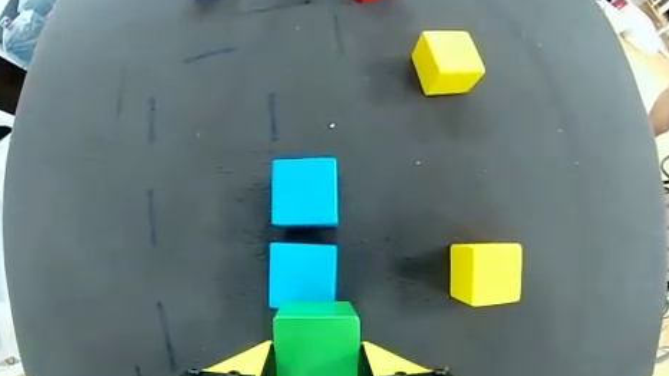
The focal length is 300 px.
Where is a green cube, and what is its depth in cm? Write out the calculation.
Position in the image: (316, 343)
Edge pixels: (273, 348), (361, 348)
Size in the image = 361 - 273 = 88 px
Actual size ≈ 3.0 cm
Depth = focal length × actual size / size in the image = 300 × 3.0 / 88 = 10.2 cm
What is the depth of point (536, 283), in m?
0.154
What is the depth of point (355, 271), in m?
0.161
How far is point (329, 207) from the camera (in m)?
0.132
